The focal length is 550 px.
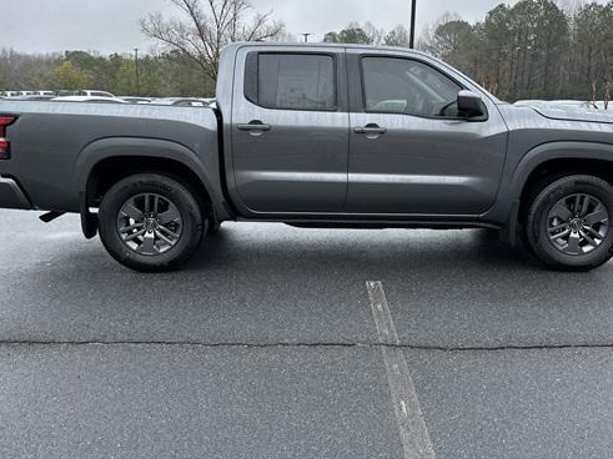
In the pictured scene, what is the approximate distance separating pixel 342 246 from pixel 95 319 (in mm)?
2684

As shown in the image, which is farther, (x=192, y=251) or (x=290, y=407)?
(x=192, y=251)

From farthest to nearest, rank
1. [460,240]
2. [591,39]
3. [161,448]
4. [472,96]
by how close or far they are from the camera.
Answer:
[591,39] → [460,240] → [472,96] → [161,448]

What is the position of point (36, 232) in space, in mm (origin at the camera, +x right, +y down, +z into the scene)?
(-3148, 30, 6583)

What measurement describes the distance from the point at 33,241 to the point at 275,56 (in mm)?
3461

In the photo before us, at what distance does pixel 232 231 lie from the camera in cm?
654

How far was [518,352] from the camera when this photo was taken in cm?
345

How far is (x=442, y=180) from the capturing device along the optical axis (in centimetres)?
467

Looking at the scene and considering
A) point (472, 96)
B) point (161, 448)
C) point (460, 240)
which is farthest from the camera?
point (460, 240)

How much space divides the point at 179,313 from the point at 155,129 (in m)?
1.62

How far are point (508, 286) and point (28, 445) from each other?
3.61 meters

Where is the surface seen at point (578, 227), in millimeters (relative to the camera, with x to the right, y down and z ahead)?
(2438, -17, 4845)

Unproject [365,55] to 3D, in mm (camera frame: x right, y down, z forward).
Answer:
(516, -1529, 4748)

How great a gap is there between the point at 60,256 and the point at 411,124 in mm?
3658

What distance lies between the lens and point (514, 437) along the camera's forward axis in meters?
2.63

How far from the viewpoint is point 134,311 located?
4160 millimetres

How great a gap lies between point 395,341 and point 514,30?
7064 cm

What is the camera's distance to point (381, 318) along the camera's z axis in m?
3.98

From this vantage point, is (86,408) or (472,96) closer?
(86,408)

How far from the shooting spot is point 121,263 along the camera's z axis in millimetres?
4966

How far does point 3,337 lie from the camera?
3.75m

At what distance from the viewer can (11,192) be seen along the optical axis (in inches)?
191

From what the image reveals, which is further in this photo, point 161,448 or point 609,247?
point 609,247
